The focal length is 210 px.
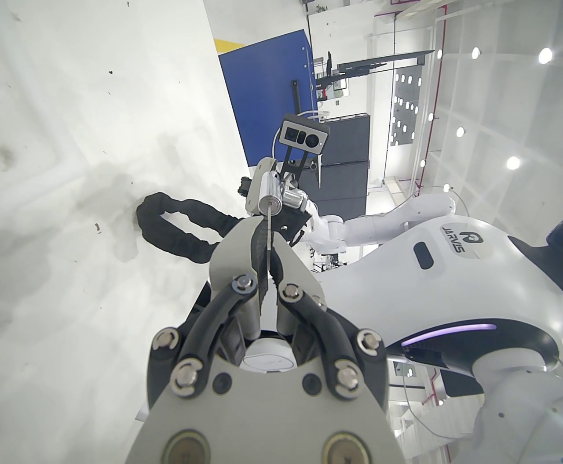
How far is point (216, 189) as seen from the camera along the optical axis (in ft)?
1.60

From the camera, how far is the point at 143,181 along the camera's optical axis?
293 millimetres

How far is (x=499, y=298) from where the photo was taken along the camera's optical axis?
0.28 metres

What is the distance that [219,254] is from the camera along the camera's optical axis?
10.9 centimetres

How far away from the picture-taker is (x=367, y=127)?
3.40 meters

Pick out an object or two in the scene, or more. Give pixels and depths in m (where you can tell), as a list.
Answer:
- keyhole (270,204): 0.166 m
- key (269,226)

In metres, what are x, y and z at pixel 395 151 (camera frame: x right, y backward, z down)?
(3.611, -5.894, -2.406)

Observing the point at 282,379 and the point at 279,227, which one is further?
the point at 279,227

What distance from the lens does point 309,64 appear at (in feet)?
2.32

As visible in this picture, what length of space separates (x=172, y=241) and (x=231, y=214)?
305 millimetres

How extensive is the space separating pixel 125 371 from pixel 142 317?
0.06 meters

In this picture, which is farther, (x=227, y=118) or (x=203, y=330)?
(x=227, y=118)

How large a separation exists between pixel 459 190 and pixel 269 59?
6.26 m

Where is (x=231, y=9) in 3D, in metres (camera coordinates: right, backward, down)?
(-0.392, -1.982, -2.299)

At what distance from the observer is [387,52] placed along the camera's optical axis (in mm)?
5260

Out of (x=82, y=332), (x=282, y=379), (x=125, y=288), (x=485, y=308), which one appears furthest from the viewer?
(x=485, y=308)

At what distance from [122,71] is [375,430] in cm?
40.9

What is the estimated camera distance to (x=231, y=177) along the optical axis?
565 mm
